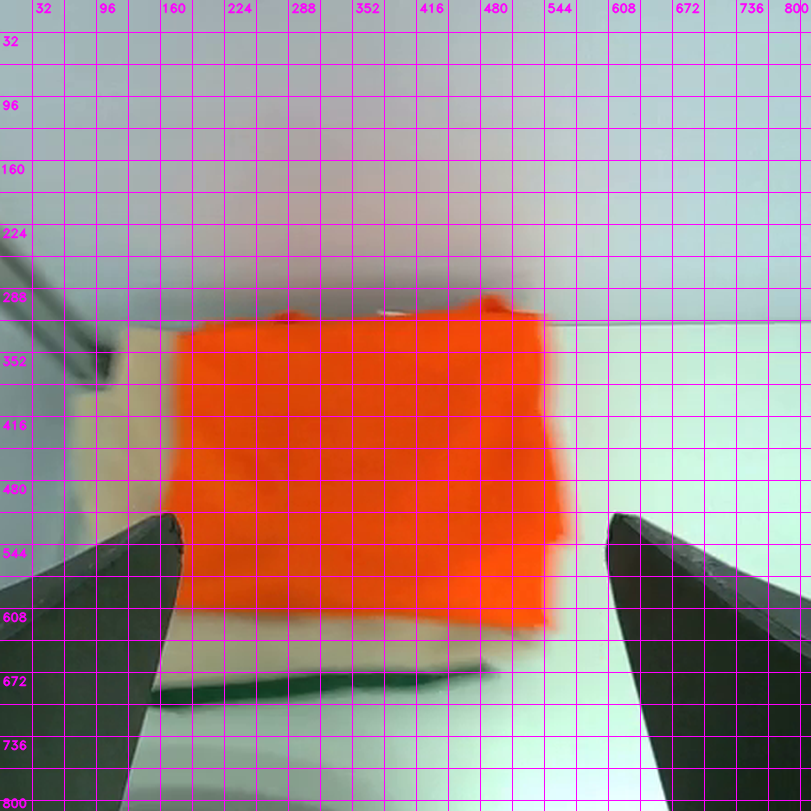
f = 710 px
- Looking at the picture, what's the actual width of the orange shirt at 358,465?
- Probably around 22.7 cm.
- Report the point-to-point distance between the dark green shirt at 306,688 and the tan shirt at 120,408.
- Around 21.7 cm, point to point.
